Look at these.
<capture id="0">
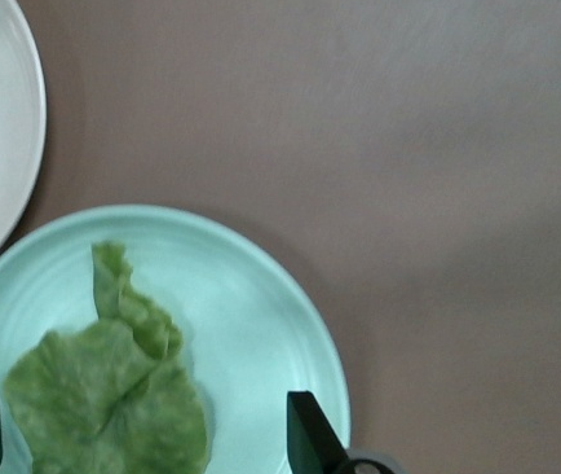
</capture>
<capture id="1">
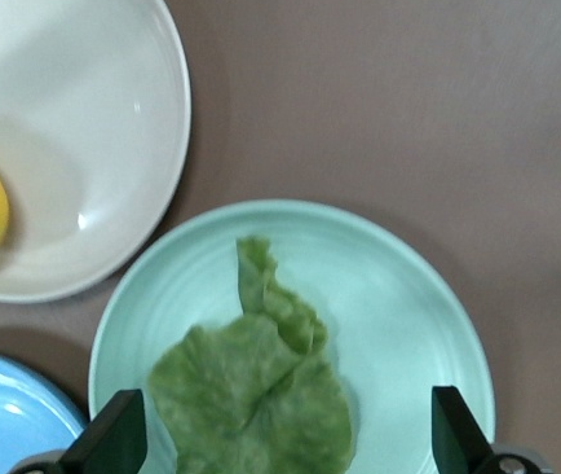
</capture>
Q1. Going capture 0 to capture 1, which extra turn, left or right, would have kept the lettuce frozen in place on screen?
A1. right

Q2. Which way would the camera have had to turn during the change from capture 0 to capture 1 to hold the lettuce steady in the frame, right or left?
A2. right

